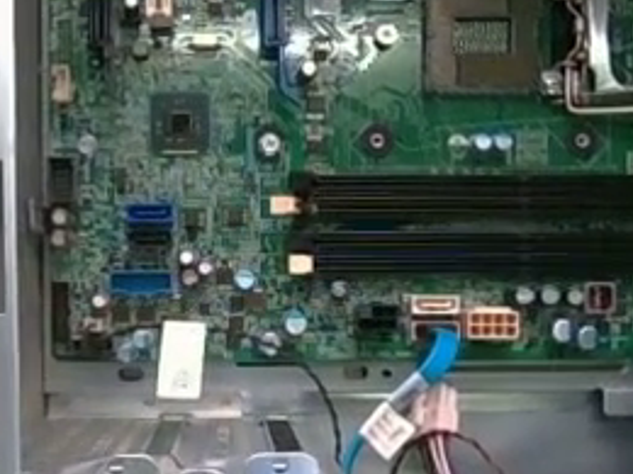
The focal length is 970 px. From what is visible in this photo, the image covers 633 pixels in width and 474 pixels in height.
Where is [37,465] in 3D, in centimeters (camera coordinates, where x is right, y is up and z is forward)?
(-6.9, -5.6, 22.8)

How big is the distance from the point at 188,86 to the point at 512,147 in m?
0.120

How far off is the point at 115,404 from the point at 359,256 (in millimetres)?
105

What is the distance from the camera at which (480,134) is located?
14.22 inches

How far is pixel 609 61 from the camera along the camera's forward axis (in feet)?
1.206

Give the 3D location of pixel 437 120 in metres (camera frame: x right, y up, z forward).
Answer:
(0.043, 0.042, 0.361)

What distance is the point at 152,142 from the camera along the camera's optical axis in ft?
1.148

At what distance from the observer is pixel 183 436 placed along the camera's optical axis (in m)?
0.274

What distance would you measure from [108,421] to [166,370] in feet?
0.184

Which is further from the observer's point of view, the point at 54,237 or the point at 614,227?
the point at 614,227

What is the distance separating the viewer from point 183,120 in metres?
0.352

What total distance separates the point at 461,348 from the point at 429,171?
0.217 feet

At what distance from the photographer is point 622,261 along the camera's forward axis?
35.9 centimetres

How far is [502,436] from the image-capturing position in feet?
1.202

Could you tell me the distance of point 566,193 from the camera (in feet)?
1.175

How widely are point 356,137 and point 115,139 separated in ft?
0.287

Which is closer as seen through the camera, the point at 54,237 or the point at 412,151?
the point at 54,237

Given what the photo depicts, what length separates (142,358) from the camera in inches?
13.59

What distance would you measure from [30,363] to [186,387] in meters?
0.067

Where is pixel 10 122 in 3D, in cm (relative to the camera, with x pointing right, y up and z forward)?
(-6.4, 2.4, 20.0)
